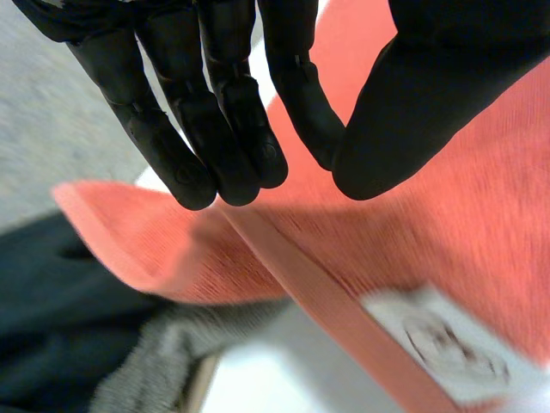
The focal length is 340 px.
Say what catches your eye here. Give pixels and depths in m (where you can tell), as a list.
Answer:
- white label (447, 345)
- dark garment (51, 319): 0.176 m

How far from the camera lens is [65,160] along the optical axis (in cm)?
55.2

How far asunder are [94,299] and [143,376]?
0.181 ft

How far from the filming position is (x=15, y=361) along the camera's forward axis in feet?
0.577

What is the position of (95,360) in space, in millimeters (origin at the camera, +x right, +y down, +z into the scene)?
(-105, 88, 194)

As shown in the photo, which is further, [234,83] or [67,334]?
[67,334]

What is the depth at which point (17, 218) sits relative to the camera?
0.538 meters

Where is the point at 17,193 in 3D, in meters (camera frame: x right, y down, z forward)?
(-0.409, -0.026, 0.530)

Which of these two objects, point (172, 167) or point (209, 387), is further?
point (209, 387)

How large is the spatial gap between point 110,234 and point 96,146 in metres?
0.426

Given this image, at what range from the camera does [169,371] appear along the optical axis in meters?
0.202

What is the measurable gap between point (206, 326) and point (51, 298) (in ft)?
0.287

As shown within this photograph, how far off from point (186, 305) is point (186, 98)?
0.142m

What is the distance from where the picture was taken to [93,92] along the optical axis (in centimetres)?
55.1

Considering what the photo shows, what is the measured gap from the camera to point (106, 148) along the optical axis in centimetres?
58.1

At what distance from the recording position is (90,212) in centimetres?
22.6

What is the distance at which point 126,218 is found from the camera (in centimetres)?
23.2

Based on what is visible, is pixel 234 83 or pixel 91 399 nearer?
pixel 234 83
